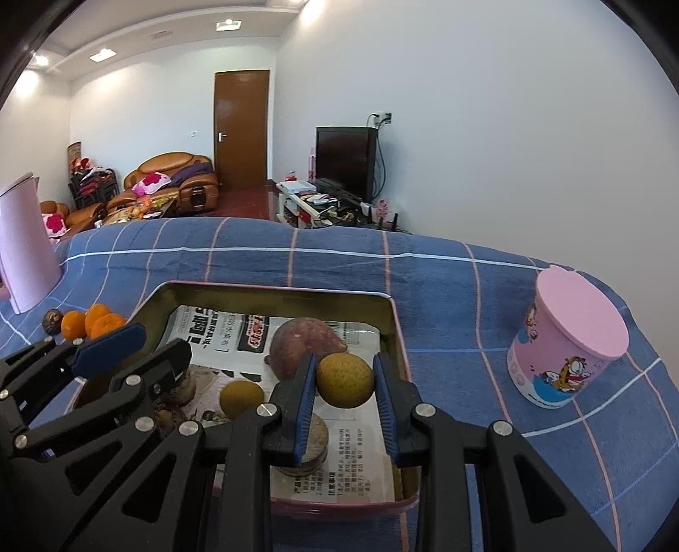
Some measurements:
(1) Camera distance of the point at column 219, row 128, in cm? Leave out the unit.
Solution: 309.2
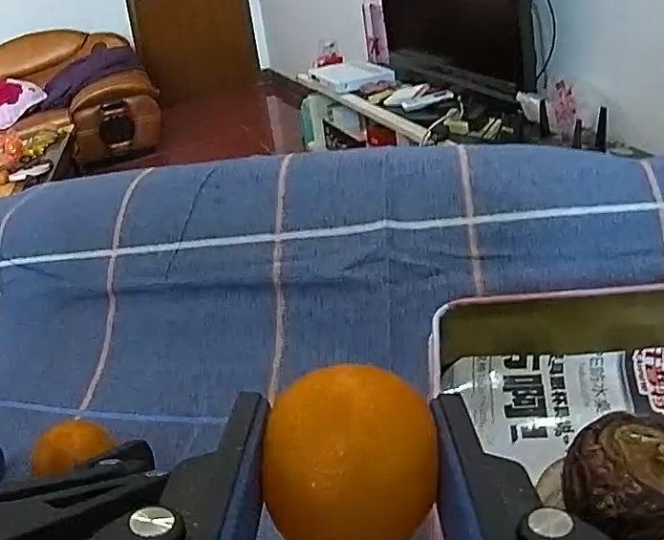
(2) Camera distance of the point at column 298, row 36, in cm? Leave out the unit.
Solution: 337.9
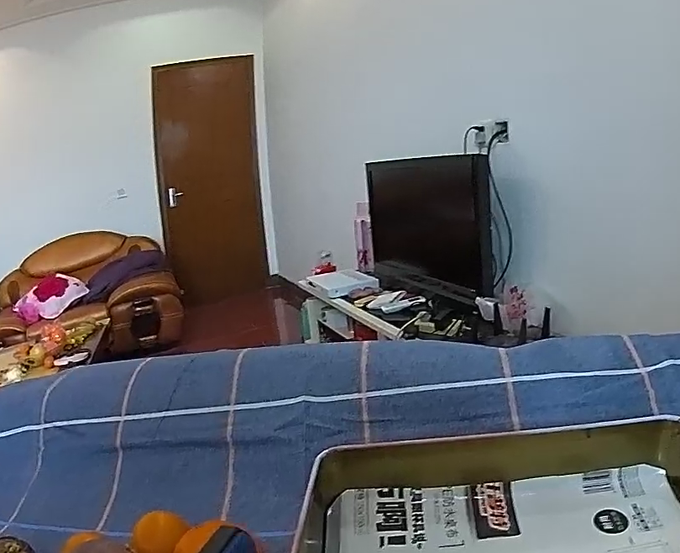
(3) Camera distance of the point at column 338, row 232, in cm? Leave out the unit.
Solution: 298.9
